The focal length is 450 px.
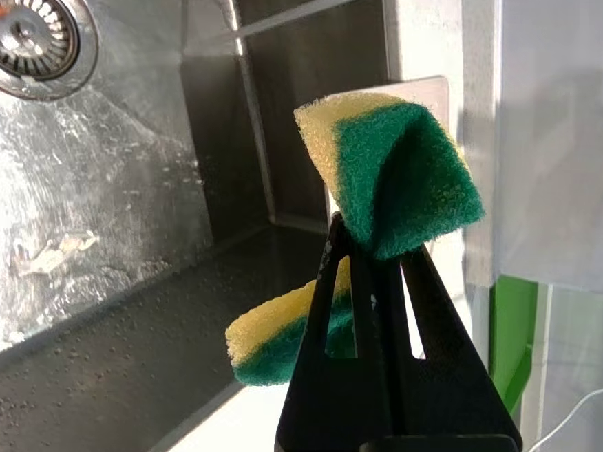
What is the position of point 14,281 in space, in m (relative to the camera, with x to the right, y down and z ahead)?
(-0.256, 0.050, 0.419)

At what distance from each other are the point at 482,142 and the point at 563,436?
94.7 cm

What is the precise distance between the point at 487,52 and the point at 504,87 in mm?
50

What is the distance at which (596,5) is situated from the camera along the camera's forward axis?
0.48 meters

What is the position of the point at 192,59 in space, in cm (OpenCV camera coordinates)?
(-12.5, -19.1, 53.3)

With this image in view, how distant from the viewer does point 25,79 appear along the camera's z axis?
16.44 inches

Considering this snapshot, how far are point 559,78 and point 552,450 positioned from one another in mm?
1068

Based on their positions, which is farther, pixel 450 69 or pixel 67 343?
pixel 450 69

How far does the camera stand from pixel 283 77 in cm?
55.5

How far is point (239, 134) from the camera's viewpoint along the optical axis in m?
0.58

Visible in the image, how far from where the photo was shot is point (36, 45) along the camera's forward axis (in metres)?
0.42

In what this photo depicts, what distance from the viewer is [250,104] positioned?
589 mm

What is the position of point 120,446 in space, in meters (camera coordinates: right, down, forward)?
(-0.123, 0.151, 0.311)

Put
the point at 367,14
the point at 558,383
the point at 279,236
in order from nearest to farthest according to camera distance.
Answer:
the point at 367,14 → the point at 279,236 → the point at 558,383

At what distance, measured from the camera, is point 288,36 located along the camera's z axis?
53.1cm

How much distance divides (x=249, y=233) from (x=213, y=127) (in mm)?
140

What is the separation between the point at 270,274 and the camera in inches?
19.83

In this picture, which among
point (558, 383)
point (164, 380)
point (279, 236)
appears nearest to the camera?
point (164, 380)

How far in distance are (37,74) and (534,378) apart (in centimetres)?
119.1

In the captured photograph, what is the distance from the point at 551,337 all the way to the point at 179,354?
961 mm

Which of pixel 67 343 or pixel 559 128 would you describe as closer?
pixel 67 343

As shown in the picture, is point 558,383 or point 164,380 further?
point 558,383

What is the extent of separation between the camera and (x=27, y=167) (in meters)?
0.42
